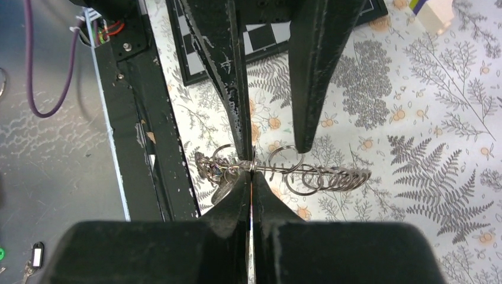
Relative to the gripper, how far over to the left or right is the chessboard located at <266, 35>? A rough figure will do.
0.02 m to the right.
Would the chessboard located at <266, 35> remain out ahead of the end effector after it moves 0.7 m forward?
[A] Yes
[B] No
[B]
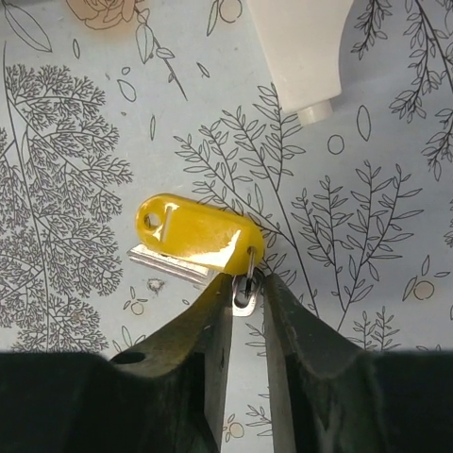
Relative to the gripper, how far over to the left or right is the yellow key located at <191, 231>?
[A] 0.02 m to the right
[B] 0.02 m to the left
[B]
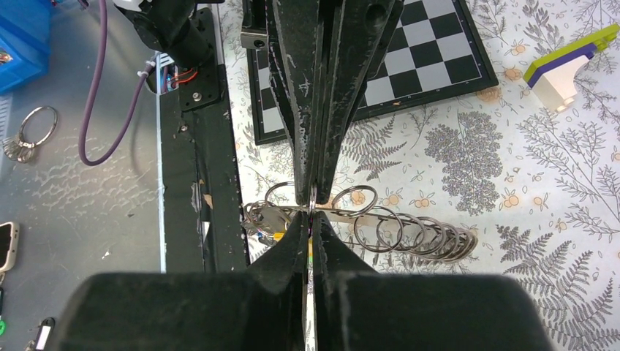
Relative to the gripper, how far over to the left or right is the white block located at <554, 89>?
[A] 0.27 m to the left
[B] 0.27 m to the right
[B]
